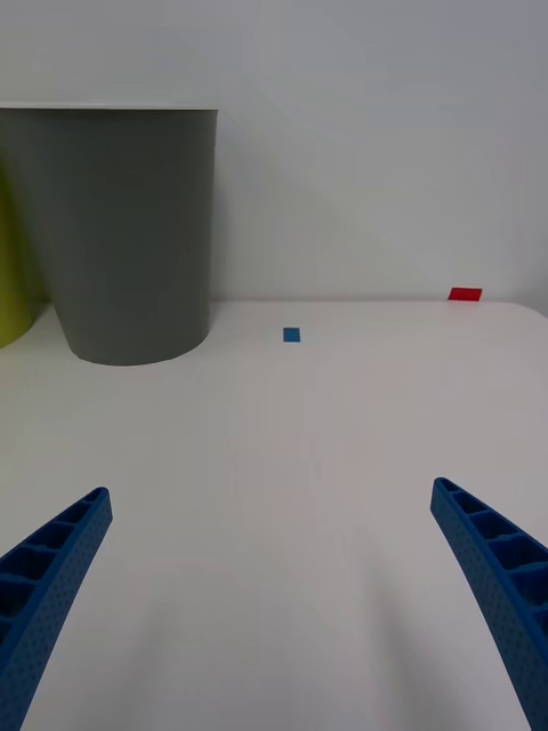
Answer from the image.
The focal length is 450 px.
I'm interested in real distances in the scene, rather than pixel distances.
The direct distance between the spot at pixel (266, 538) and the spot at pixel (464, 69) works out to 51.8 centimeters.
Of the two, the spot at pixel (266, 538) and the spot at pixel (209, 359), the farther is the spot at pixel (209, 359).
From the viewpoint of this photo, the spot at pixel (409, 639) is 21.7 centimeters away.
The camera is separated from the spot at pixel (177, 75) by 47.8 centimeters.
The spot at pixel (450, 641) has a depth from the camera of 21.7 centimeters.
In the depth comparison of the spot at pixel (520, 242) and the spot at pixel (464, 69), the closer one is the spot at pixel (464, 69).
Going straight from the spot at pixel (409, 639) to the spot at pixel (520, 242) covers 53.8 centimeters.
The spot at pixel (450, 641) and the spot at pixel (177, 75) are 55.2 centimeters apart.
